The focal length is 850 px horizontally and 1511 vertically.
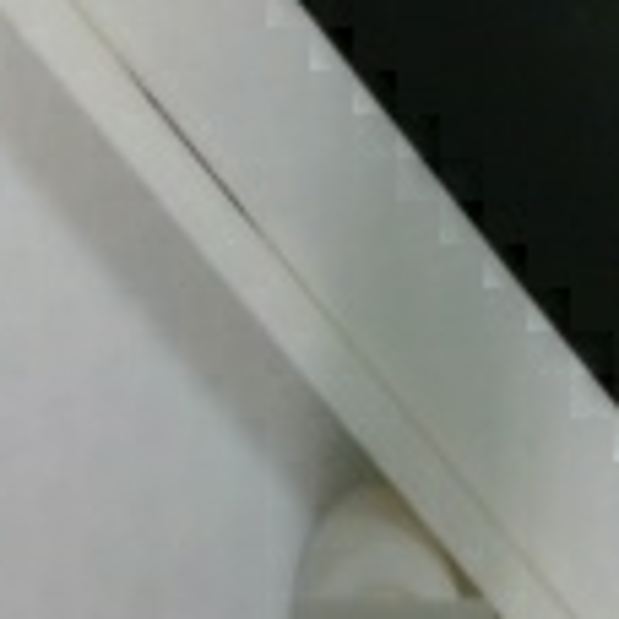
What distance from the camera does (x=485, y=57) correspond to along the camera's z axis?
0.540ft

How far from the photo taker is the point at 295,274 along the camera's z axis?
0.140 meters

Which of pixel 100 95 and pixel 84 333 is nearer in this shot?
pixel 100 95

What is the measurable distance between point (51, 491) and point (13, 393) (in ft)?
0.042

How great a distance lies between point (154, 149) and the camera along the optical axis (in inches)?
5.46

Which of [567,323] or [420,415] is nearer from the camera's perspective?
[420,415]

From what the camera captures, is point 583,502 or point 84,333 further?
point 84,333

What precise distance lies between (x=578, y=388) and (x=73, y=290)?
9.4cm

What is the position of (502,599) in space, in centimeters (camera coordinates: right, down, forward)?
(3.3, 2.8, 14.2)

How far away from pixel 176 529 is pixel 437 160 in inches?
2.57

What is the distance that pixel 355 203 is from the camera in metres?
0.139

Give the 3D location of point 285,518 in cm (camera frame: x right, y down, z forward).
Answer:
(-0.5, 2.3, 16.9)

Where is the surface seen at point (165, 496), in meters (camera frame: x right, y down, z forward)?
(-0.028, 0.021, 0.169)

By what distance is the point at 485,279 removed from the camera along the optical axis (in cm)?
13.9

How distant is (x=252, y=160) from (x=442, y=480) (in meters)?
0.043

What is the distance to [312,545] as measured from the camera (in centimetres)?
16.2

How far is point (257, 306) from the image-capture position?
14.0 centimetres

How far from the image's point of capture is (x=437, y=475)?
141mm

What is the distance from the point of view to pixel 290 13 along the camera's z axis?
0.450ft

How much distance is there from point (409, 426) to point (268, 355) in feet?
0.120
